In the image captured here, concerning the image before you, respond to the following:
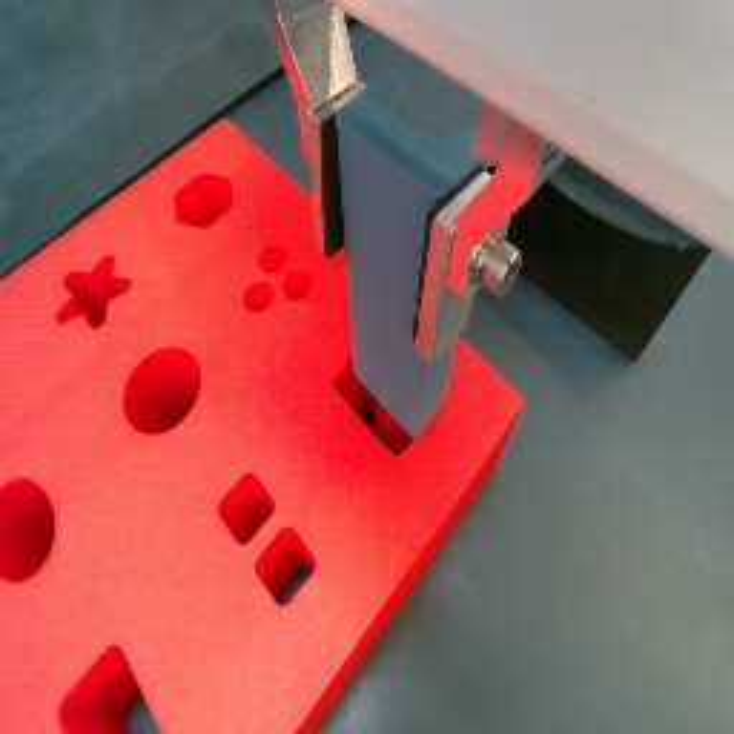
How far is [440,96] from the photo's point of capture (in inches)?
14.81

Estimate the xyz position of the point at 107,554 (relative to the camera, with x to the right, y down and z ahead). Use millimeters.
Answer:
(-99, 55, 176)

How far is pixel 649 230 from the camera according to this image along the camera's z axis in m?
0.30

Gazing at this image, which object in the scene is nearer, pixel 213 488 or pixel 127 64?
pixel 213 488

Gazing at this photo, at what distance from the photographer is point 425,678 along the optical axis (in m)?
0.20

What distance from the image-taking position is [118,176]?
32.9 cm

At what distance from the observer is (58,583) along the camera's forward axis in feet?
0.57

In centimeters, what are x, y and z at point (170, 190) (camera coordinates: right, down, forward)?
(-11.0, -7.9, 26.3)

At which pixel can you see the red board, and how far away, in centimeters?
(173, 474), 19.0 centimeters

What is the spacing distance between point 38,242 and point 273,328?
0.673 feet

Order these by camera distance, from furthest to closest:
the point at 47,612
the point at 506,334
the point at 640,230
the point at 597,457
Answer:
the point at 640,230
the point at 506,334
the point at 597,457
the point at 47,612

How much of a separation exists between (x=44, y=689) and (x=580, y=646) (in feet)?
0.71

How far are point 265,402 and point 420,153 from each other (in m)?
0.12

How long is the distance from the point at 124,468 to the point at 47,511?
0.05m

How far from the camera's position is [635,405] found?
0.829 ft

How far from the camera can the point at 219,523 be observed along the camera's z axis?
181 mm

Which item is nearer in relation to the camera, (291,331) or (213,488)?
(213,488)

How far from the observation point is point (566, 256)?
0.26 metres
